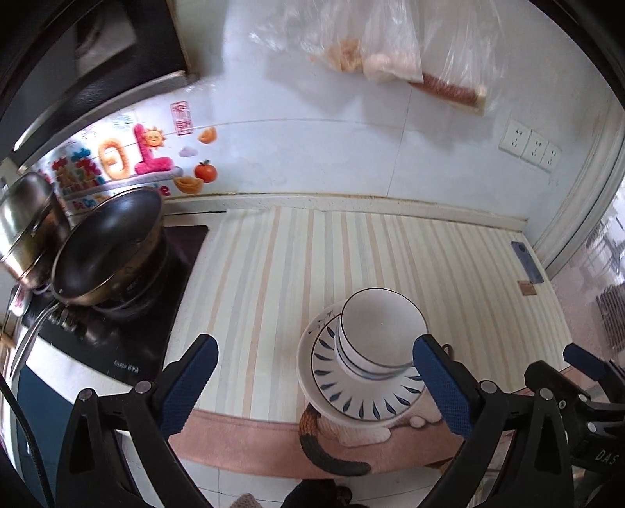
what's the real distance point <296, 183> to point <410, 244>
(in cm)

30.0 cm

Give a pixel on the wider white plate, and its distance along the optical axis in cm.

<307, 375>, 30.3 cm

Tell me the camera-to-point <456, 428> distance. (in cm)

6.5 cm

